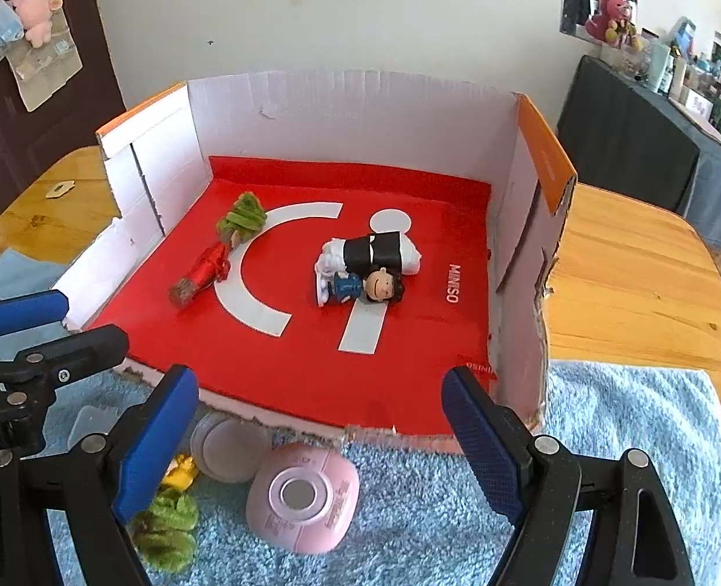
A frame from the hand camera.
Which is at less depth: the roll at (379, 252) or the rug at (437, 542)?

the rug

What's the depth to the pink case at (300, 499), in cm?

about 13.1cm

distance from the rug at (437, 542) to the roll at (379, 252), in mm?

about 169mm

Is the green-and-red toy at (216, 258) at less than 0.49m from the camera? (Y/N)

Y

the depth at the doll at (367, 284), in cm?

about 21.8cm

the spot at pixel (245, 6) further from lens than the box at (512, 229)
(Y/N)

Y

